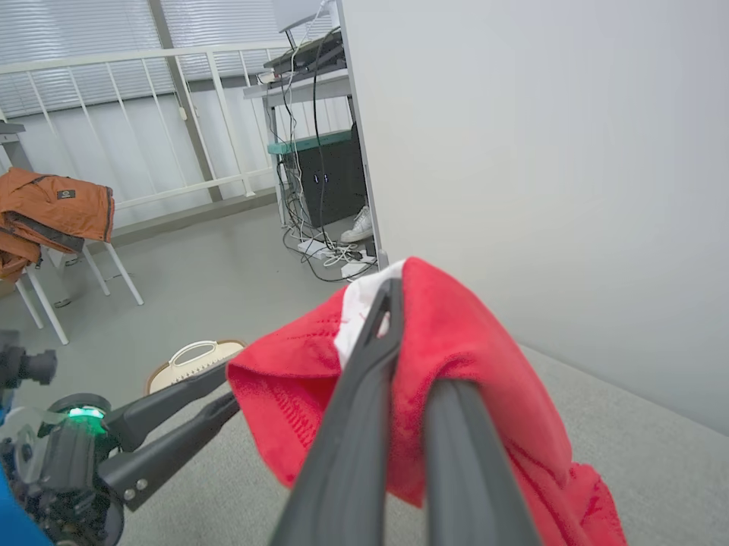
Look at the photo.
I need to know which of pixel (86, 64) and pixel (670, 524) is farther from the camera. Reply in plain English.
Probably pixel (86, 64).
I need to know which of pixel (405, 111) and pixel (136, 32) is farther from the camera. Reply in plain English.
Probably pixel (136, 32).
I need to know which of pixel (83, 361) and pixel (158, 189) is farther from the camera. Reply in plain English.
Probably pixel (158, 189).
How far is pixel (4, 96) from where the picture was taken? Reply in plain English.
I'd estimate 204 cm.
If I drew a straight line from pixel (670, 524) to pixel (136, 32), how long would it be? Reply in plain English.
~289 cm
